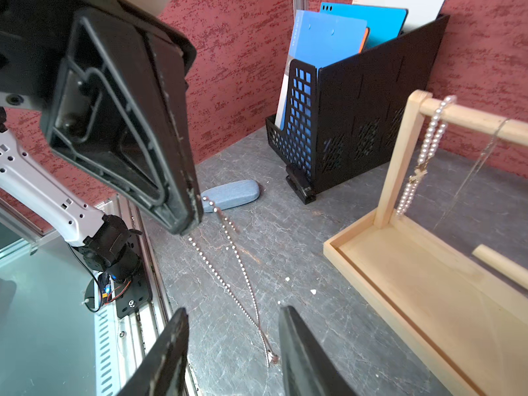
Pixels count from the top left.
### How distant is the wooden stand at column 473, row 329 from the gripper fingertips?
The fingertips are 415 millimeters from the wooden stand at column 473, row 329.

